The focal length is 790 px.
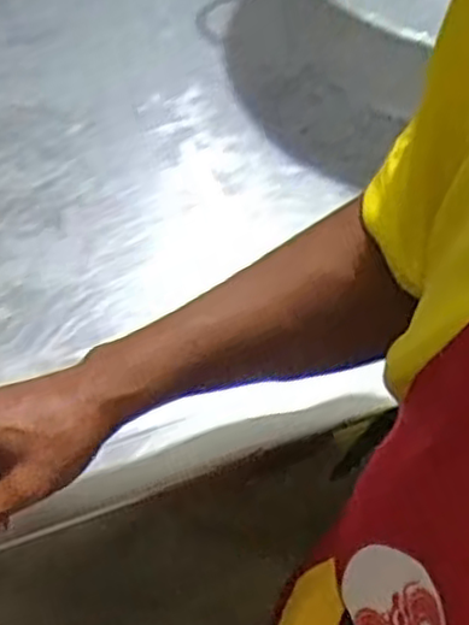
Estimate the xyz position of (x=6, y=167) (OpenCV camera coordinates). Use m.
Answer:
(-0.205, -0.126, 0.718)

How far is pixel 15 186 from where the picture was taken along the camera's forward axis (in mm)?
705

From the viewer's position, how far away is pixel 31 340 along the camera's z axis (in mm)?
610

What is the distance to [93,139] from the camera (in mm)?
749

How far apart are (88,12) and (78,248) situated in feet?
0.955

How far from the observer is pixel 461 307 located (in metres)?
0.274

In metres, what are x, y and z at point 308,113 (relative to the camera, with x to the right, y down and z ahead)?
(0.061, -0.173, 0.786)

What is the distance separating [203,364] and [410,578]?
181 millimetres

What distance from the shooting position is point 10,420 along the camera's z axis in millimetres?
405

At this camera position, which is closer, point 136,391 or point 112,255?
point 136,391

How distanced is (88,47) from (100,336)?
1.090ft

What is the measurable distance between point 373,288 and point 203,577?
0.749m

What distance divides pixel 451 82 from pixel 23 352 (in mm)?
369

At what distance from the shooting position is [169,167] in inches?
28.98

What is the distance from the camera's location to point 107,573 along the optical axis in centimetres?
101.5

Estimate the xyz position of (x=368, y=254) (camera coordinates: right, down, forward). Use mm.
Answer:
(68, -27, 449)

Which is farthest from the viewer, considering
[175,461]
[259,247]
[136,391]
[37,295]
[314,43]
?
[314,43]

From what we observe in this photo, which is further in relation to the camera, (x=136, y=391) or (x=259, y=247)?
(x=259, y=247)

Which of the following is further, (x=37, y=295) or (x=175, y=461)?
(x=37, y=295)

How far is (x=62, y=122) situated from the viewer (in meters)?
0.752

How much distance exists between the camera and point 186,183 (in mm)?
724

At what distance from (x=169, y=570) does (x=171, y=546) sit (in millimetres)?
36

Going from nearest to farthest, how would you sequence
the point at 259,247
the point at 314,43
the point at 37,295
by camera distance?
1. the point at 37,295
2. the point at 259,247
3. the point at 314,43
